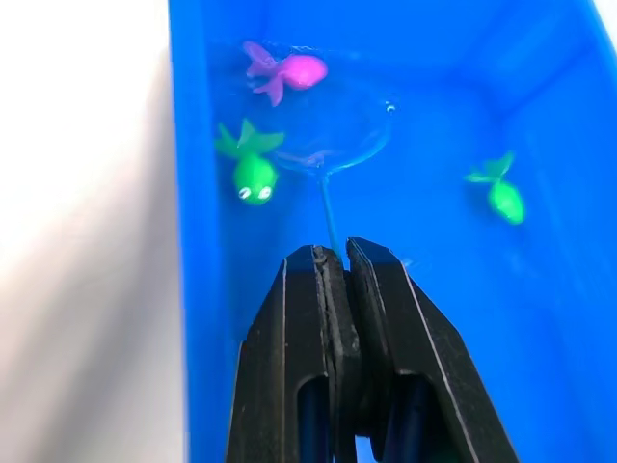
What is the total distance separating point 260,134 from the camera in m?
0.177

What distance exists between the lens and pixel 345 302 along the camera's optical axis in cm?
7.0

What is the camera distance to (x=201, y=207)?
3.74 inches

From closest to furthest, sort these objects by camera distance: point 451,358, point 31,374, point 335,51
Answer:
1. point 451,358
2. point 31,374
3. point 335,51

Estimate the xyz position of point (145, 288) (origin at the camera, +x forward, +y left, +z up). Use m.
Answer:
(0.167, 0.072, -0.027)

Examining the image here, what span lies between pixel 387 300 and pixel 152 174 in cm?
15.4

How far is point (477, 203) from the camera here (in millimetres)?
208

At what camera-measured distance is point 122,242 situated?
172mm

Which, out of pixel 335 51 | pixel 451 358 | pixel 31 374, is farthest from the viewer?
pixel 335 51

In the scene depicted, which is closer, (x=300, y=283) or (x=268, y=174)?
(x=300, y=283)

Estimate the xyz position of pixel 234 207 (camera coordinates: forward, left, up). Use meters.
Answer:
(0.165, 0.032, 0.008)

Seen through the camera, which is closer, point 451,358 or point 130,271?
point 451,358

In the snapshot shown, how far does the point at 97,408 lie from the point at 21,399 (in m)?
0.028

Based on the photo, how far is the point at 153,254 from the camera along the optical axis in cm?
17.2

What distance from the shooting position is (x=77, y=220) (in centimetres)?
17.0

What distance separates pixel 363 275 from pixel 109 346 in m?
0.132

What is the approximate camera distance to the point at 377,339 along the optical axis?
0.061 m

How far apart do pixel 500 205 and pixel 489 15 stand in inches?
3.95

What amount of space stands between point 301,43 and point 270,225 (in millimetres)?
99

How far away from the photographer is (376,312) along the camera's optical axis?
6.4 centimetres

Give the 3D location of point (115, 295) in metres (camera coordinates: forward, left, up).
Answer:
(0.163, 0.084, -0.030)

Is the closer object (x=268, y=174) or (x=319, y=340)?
(x=319, y=340)

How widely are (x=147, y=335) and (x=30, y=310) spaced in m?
0.048
